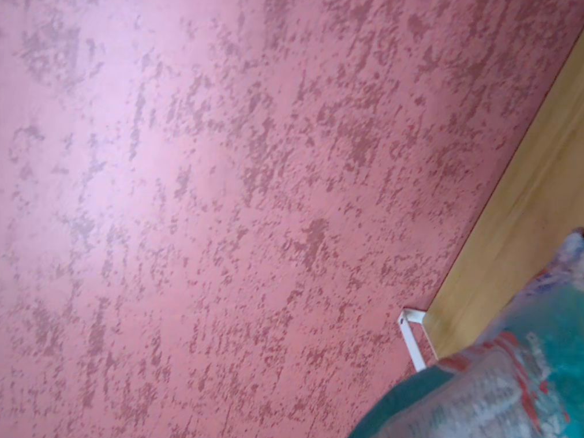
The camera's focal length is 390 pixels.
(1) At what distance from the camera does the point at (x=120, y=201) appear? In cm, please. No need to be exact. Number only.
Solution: 29
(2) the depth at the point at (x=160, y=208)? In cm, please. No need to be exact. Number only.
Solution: 29
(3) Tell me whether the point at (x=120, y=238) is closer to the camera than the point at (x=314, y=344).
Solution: yes
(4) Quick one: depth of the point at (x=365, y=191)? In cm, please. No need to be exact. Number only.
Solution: 29
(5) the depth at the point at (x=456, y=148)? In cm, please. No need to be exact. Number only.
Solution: 28
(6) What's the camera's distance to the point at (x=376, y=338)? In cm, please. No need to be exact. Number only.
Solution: 35
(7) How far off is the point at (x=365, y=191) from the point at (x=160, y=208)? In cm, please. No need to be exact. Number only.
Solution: 15
